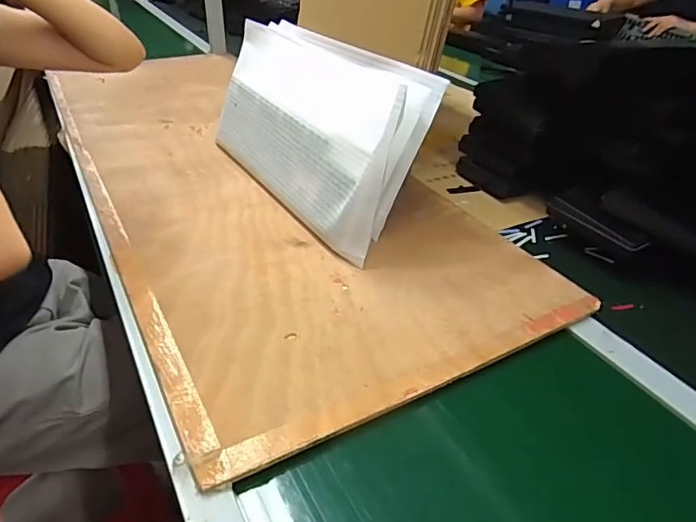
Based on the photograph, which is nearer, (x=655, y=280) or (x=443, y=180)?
(x=655, y=280)

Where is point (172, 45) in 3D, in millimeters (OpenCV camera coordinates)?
(-815, -1000, 2383)

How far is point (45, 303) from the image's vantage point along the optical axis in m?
0.777

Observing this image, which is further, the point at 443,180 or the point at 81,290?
the point at 443,180

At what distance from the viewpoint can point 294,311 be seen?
58.8cm

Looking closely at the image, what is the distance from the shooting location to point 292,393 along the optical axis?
19.11 inches

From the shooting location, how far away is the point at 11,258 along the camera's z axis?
0.416 m

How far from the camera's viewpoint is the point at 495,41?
6.081 feet

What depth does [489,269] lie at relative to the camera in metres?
0.684

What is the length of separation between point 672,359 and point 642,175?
244 mm

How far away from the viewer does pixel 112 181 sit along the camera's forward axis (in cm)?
86.2

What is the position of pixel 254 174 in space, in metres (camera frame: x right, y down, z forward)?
(-0.156, -0.145, 0.859)

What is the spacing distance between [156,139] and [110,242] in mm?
374

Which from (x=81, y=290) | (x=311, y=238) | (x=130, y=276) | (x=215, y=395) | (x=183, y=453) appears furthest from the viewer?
(x=81, y=290)

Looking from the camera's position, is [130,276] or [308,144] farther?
[308,144]

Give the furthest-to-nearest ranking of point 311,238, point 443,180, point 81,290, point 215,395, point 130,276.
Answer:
point 443,180
point 81,290
point 311,238
point 130,276
point 215,395

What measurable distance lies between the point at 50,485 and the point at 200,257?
36.99 inches

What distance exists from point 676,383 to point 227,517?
0.458 meters

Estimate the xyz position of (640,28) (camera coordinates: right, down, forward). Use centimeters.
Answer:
(128.9, -102.7, 227.4)

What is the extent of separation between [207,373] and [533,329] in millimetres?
357

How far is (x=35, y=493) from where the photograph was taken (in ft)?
3.944

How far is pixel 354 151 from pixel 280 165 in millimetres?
180

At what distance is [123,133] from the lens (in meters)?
1.013
